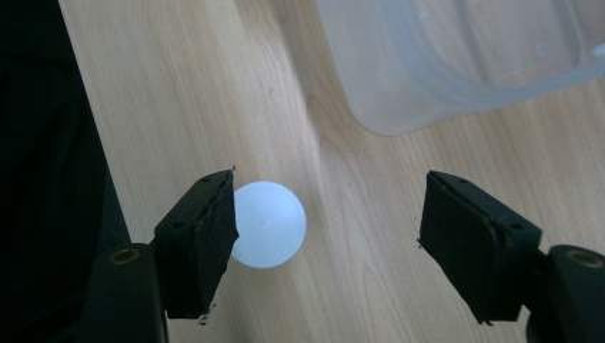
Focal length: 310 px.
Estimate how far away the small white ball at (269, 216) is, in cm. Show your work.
Physical size ≈ 4.0 cm
Edge pixels: (267, 268), (271, 181)
Size in pixels = √((271 − 267)² + (268 − 181)²) = 87 px
Distance = focal length × physical size / size in pixels = 310 × 4.0 / 87 = 14.3 cm
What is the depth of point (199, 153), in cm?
19.7
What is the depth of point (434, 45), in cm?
21.3
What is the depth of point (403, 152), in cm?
20.8
